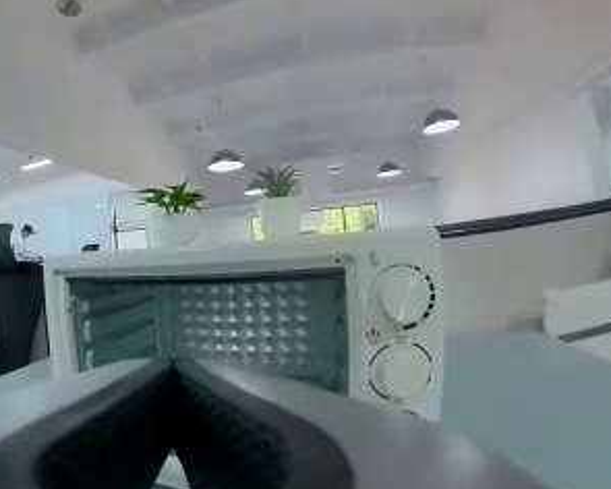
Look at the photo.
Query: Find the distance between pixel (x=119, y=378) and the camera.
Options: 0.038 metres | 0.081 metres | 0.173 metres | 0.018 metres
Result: 0.081 metres
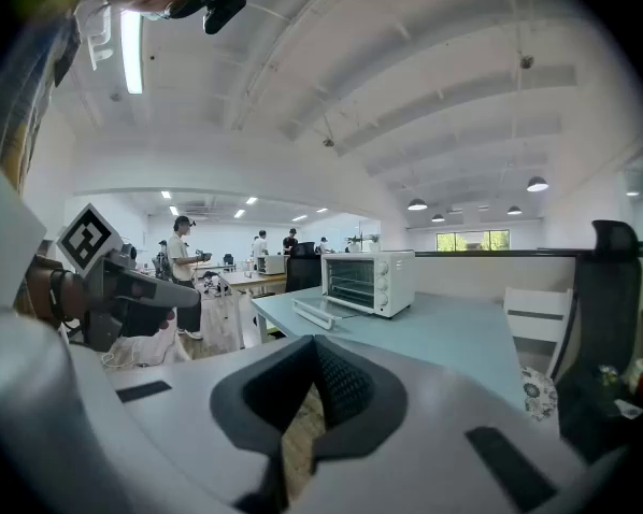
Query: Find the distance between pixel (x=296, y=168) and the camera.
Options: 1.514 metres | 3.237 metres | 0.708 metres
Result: 3.237 metres
